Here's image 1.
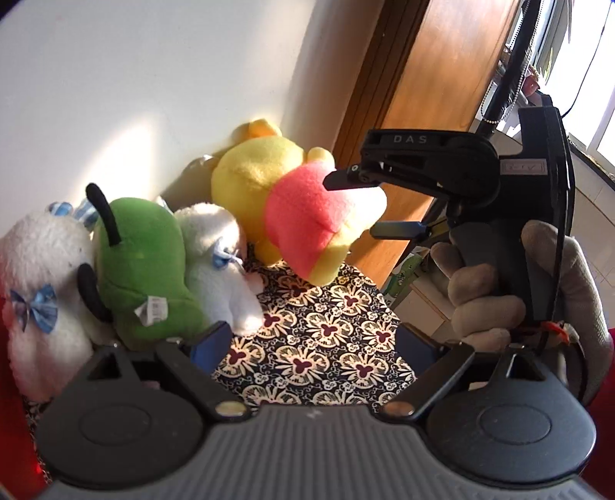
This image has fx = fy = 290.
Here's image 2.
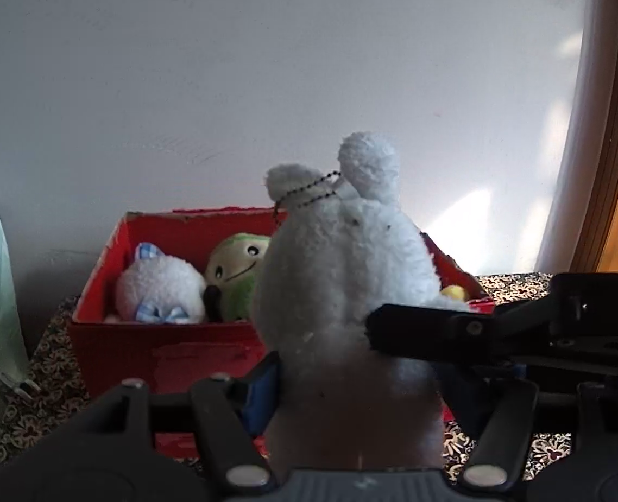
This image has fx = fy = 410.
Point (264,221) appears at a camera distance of 425mm.
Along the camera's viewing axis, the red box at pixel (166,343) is 244mm out.
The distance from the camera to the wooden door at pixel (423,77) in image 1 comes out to 304mm.
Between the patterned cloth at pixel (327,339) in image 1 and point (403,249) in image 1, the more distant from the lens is point (403,249) in image 1.
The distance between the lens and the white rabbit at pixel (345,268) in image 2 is 136mm.
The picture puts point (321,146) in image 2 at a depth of 506mm.
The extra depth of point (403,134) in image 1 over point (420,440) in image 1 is 93mm.
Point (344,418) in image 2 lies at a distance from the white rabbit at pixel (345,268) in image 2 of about 50mm.
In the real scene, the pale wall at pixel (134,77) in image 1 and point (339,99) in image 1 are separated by 261mm, point to point.
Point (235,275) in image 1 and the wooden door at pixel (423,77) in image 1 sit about 337mm from each other.
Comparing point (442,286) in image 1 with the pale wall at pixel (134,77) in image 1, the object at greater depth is point (442,286) in image 1.
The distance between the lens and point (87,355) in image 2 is 237mm.
